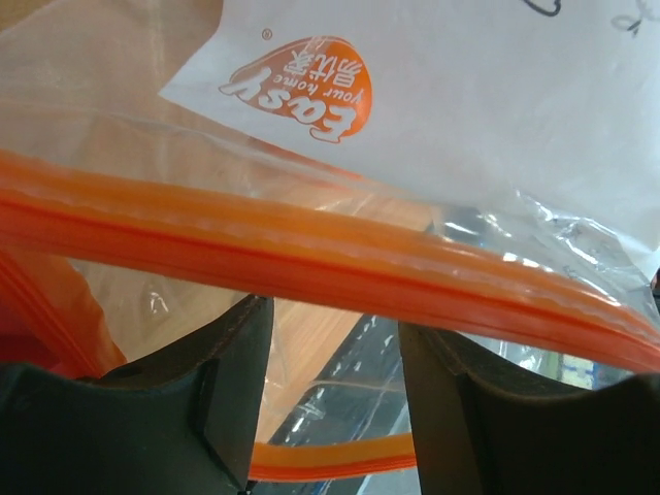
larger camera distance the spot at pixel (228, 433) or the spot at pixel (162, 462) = the spot at pixel (228, 433)
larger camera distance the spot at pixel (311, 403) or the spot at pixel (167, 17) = the spot at pixel (311, 403)
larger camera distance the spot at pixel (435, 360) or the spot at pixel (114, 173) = the spot at pixel (114, 173)
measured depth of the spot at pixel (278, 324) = 208 millimeters
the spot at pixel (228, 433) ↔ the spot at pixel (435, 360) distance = 50 millimeters
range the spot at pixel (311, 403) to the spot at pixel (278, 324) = 69 millimeters
